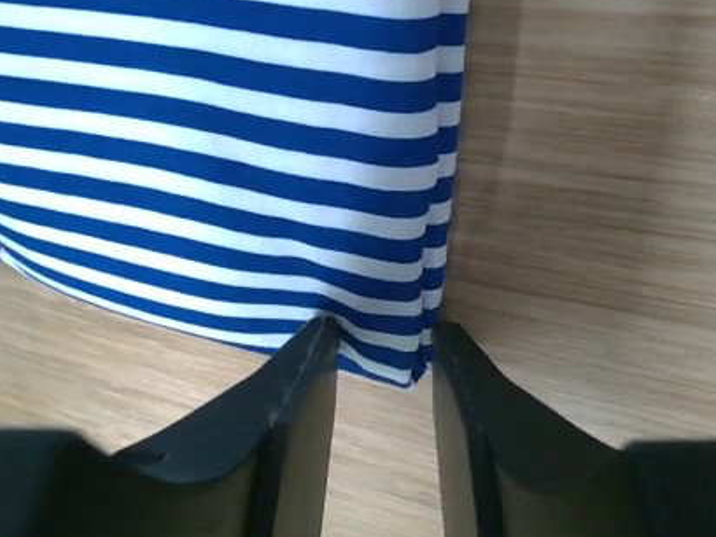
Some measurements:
Give the depth of point (x=445, y=16) relative to the camera. 11.4 cm
Say the depth of point (x=594, y=457). 7.5 cm
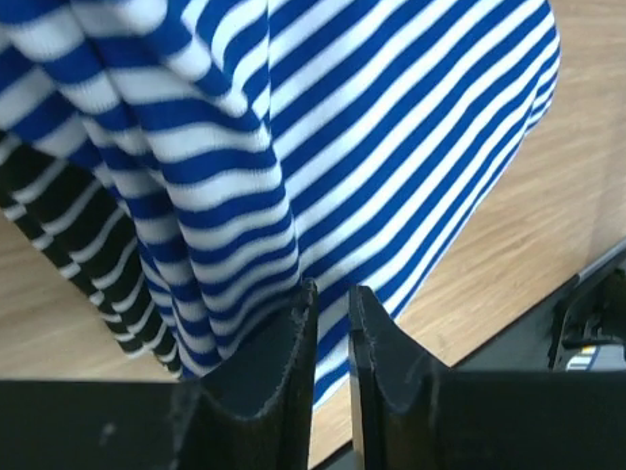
Give the depth of point (x=495, y=327) relative to the camera. 35.3 cm
Say the depth of point (x=81, y=350). 15.5 cm
